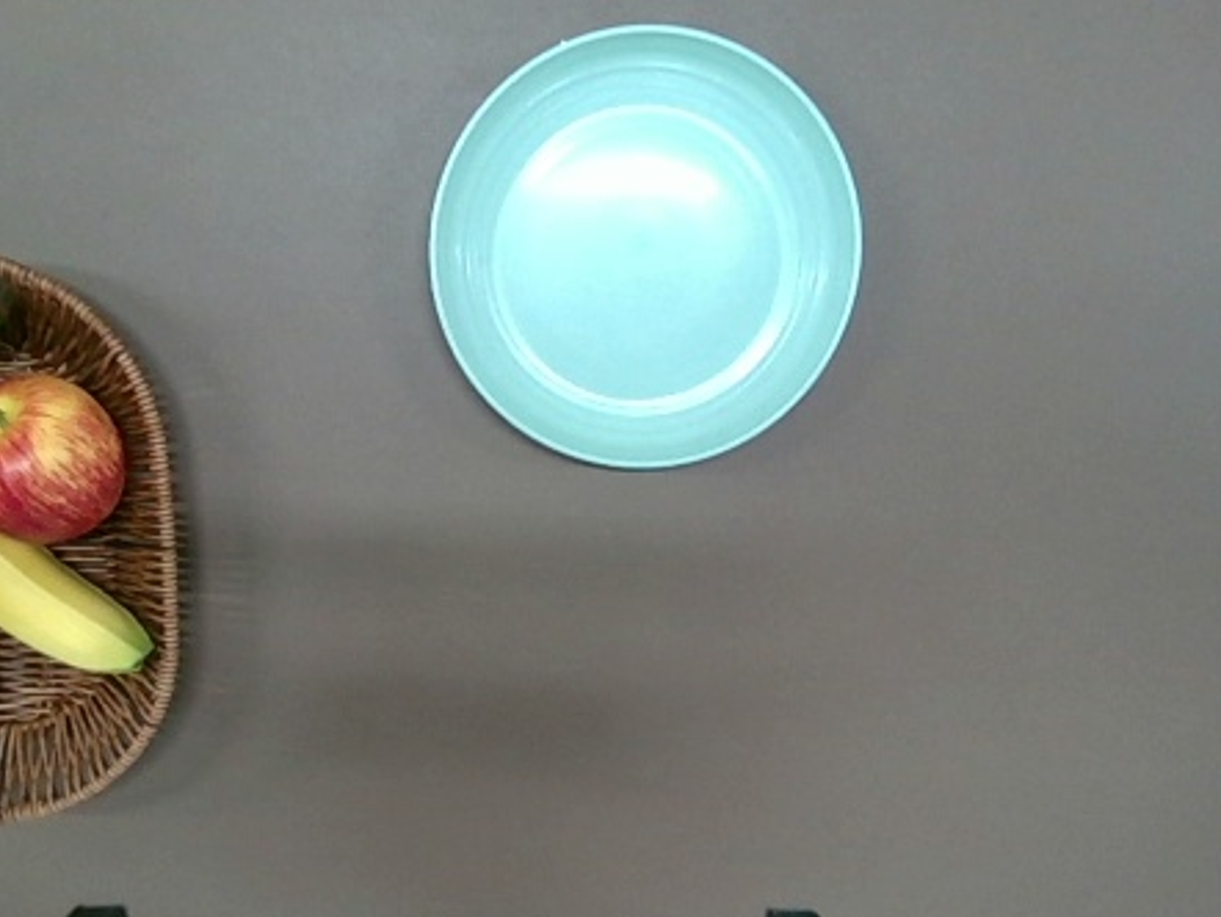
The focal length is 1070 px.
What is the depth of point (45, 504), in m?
0.464
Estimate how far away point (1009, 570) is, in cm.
54.3
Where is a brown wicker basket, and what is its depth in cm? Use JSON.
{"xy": [56, 730], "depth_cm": 54.2}
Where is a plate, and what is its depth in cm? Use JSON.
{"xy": [647, 238], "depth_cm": 50.5}
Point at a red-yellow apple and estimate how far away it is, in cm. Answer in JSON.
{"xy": [31, 459], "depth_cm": 45.6}
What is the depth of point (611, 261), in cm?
50.6
